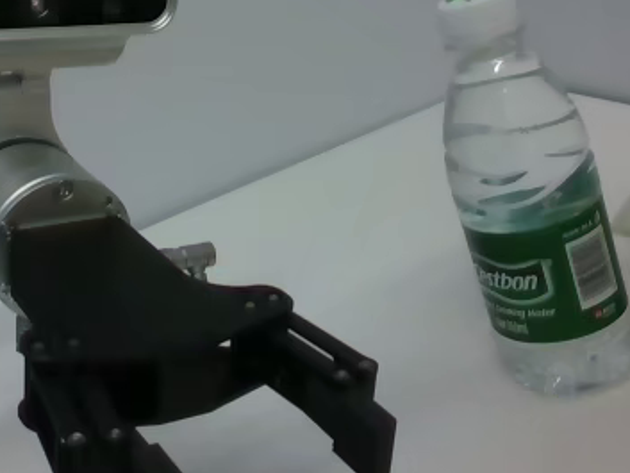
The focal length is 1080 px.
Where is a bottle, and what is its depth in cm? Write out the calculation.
Location: (530, 207)
Endpoints: (457, 209), (596, 170)
Apparent size = √((596 − 457)² + (209 − 170)²) = 144 px
Real size ≈ 5.7 cm
Distance = focal length × real size ÷ apparent size = 1080 × 5.7 ÷ 144 = 42.8 cm
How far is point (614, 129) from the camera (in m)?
0.744
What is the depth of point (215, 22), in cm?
86.0
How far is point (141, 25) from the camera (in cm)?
40.6
